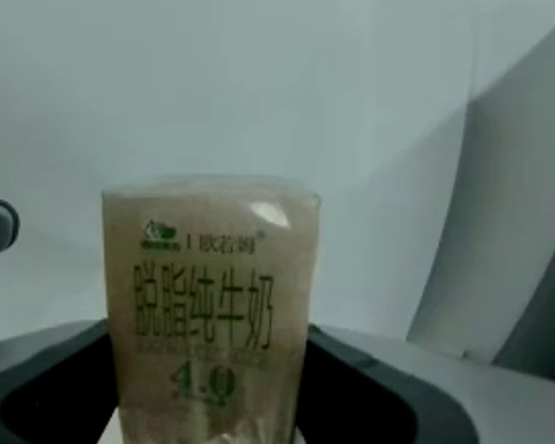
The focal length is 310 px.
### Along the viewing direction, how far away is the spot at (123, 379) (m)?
0.076 m

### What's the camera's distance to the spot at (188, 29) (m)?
0.234 m

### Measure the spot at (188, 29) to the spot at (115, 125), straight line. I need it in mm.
111 mm

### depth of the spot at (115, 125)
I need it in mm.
221 mm

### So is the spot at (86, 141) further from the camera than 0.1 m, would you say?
Yes

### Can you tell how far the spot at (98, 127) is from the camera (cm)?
21.1 cm

